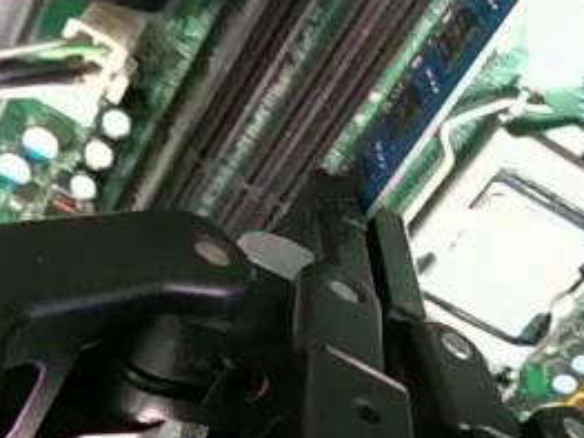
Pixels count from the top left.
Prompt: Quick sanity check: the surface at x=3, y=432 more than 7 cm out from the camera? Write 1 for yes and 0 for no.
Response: 1

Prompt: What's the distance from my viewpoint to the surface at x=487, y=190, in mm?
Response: 201 mm.

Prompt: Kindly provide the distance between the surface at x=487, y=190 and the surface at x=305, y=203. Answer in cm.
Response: 5.6 cm.

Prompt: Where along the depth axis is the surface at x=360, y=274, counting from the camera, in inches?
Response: 5.5 in.

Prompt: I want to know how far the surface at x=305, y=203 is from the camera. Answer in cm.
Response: 16.4 cm.

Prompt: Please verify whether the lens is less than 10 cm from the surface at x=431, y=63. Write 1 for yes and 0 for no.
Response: 0

